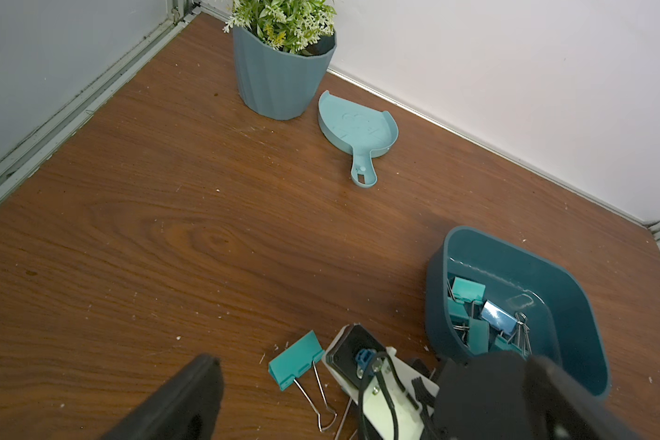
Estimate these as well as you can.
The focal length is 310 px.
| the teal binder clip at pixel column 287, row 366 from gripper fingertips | 0.249 meters. |
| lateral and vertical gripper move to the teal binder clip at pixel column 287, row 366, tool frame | Left 0.076 meters / down 0.198 meters. |
